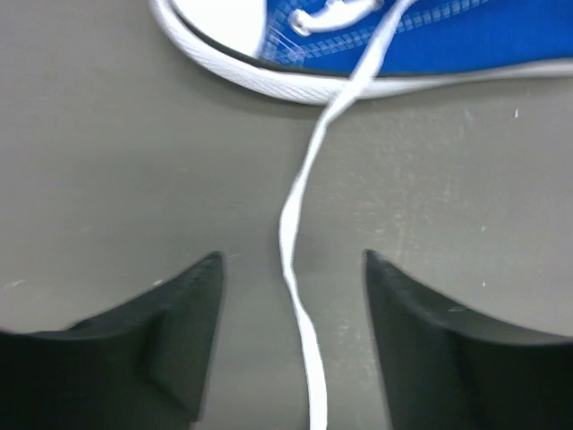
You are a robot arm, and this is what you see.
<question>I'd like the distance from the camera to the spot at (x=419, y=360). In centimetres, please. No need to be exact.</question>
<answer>8</answer>
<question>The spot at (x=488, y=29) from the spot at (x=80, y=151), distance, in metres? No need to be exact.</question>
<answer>0.23</answer>
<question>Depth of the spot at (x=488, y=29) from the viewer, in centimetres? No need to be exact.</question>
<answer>17</answer>
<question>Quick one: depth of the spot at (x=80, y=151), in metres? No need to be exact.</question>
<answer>0.20</answer>
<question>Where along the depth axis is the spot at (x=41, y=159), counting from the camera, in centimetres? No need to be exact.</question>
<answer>20</answer>
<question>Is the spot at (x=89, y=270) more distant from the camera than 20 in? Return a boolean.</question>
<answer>False</answer>
